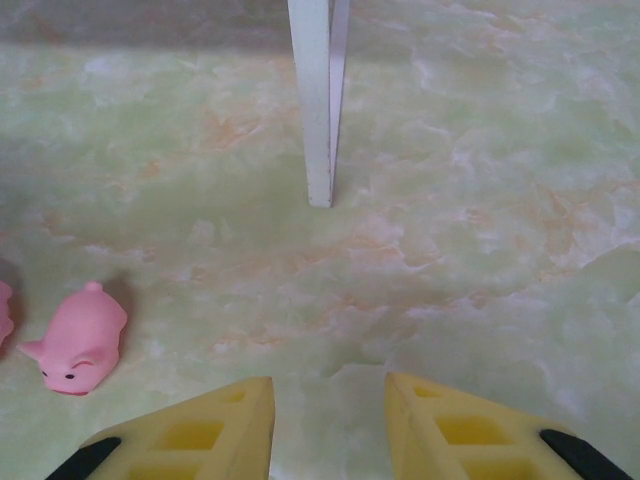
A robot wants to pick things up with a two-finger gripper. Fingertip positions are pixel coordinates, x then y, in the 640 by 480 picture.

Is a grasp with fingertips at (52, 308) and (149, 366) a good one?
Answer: Yes

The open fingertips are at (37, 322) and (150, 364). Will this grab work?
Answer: Yes

